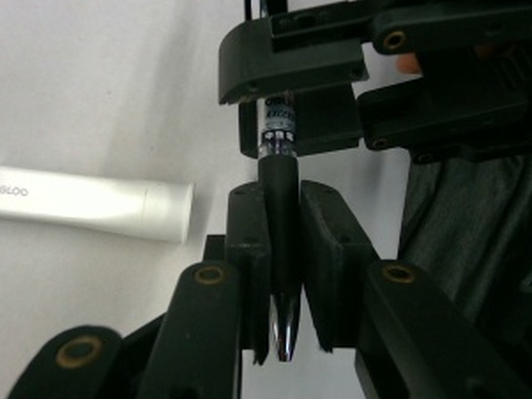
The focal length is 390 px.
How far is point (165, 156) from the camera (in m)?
0.179
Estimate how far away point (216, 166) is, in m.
0.182
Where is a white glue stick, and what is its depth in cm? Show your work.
Position in the image: (73, 202)
Edge pixels: (69, 225), (74, 176)
Span in the image = √((74 − 69)² + (225 − 176)²) = 49 px
Physical span ≈ 1.9 cm
Depth = focal length × physical span / span in the image = 390 × 1.9 / 49 = 15.1 cm
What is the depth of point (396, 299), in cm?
6.1
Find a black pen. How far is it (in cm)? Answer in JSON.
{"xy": [278, 195], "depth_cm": 9.2}
